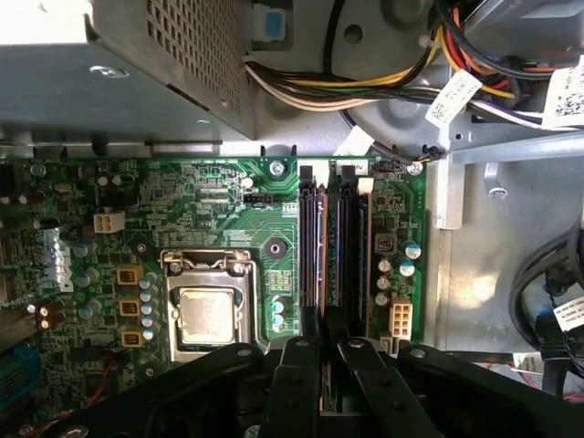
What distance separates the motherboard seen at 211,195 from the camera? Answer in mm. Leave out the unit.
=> 196
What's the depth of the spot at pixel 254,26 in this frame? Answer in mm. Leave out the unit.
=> 190
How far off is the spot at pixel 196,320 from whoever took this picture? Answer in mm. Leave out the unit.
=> 201
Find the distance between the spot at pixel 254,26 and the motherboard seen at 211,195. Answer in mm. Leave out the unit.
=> 93
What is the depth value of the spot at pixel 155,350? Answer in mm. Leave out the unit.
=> 208
